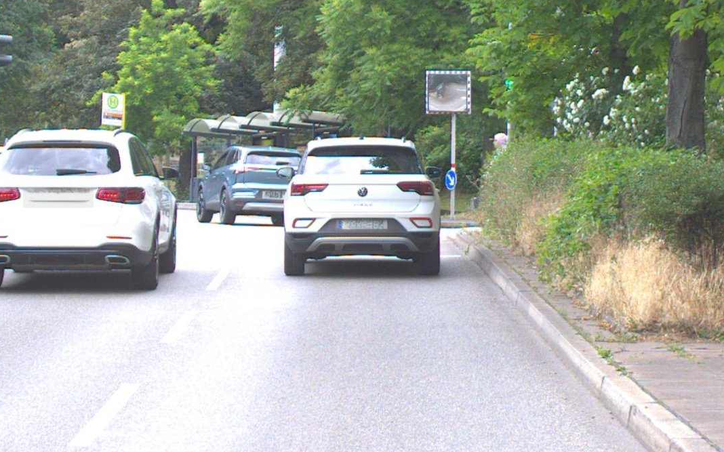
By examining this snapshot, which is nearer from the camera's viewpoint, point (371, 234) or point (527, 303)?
point (527, 303)

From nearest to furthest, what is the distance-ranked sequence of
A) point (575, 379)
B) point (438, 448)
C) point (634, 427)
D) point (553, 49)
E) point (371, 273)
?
point (438, 448) < point (634, 427) < point (575, 379) < point (371, 273) < point (553, 49)

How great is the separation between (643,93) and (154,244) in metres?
10.9

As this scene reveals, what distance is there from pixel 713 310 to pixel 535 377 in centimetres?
172

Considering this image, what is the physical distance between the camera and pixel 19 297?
22724 millimetres

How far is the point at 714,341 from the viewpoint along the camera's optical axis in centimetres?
1651

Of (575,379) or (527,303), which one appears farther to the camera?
(527,303)

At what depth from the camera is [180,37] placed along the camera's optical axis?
78.7 m

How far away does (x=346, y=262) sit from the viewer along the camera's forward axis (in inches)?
1024

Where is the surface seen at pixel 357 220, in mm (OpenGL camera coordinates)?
(-51, 57, -25087)

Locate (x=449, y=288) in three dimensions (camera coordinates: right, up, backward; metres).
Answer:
(0.92, -0.65, -24.45)

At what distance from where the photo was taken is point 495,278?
25.9 m

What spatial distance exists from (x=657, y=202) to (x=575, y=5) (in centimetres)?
1523

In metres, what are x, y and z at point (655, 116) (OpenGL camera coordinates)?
(3.54, 1.31, -27.91)

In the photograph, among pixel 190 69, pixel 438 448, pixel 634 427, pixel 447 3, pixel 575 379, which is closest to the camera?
pixel 438 448

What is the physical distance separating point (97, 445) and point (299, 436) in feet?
3.74

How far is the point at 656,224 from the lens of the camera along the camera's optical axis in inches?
760

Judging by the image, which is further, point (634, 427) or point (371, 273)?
point (371, 273)

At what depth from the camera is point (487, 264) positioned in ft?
95.2

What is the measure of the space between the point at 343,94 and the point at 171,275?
127 feet

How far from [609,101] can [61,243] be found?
1095 centimetres

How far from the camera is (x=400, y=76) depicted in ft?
179

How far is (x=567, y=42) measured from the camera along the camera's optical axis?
34075 mm
